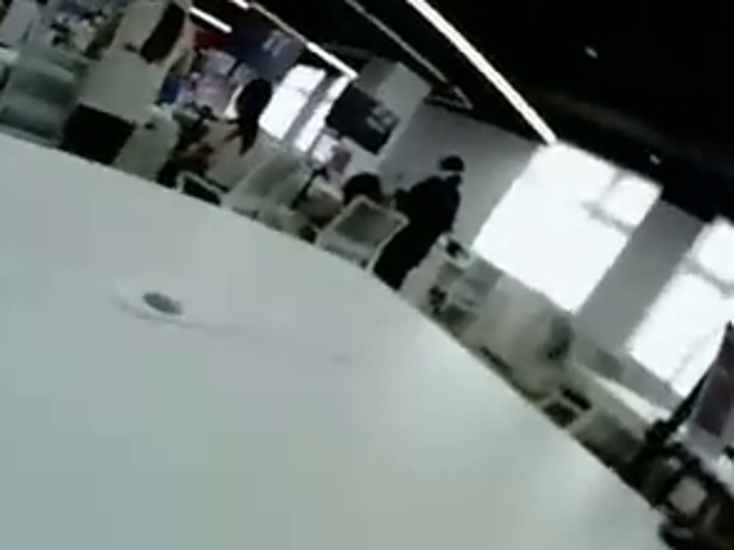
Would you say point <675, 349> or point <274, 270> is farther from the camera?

Point <675, 349>, by depth.

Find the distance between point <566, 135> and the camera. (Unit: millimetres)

It's 5403 millimeters away.

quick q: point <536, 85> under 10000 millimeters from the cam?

Yes.

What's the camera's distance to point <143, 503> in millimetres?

It's 230 millimeters away.

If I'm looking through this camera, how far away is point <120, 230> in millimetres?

Estimated at 601 millimeters.

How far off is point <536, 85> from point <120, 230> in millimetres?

It's about 4977 millimeters.

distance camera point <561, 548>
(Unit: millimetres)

That's 406 millimeters.

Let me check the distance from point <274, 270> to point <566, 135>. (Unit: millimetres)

approx 5351 millimeters

